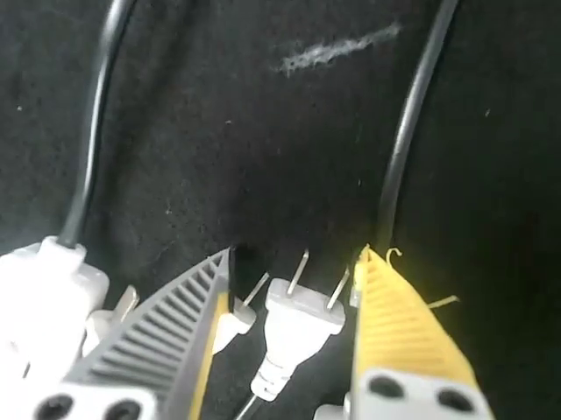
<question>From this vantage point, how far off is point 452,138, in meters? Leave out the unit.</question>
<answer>0.117</answer>
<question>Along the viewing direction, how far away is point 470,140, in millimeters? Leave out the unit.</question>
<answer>117</answer>
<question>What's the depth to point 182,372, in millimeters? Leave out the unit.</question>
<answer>83</answer>
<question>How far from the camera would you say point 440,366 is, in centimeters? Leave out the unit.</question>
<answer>8.4</answer>
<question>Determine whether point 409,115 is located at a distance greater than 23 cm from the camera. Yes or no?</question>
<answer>no</answer>
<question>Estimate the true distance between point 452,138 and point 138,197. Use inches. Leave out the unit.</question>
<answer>4.0</answer>
